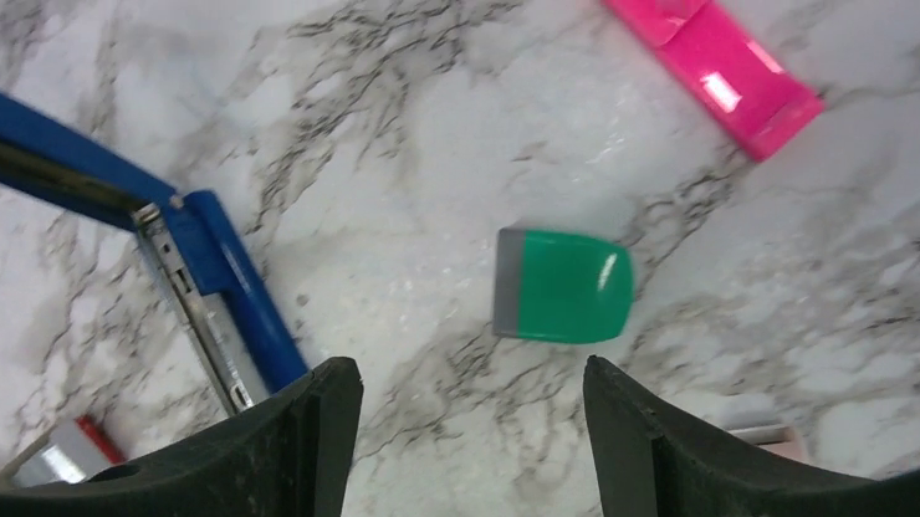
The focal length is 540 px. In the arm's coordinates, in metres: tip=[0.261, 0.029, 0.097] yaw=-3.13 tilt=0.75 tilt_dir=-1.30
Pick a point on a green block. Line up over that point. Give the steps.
Green block: pixel (565, 291)
Spot straight below the gripper: (514, 325)
Error right in the picture ≈ 0.020 m
Error up in the picture ≈ 0.014 m
Picture right, in the arm's axes = (cos(yaw), sin(yaw)) = (cos(-3.13), sin(-3.13)) = (-1.000, -0.012)
Picture up, in the arm's axes = (-sin(yaw), cos(yaw)) = (0.012, -1.000)
Move = error right × picture right + error up × picture up = 0.020 × (-1.000, -0.012) + 0.014 × (0.012, -1.000) = (-0.020, -0.014) m
Goal = tip + move = (0.261, 0.029) + (-0.020, -0.014) = (0.241, 0.015) m
Distance to move = √((-0.020)² + (-0.014)²) = 0.024 m
Lined up before moving (within 0.02 m)? 0.024 ≥ 0.02, so no
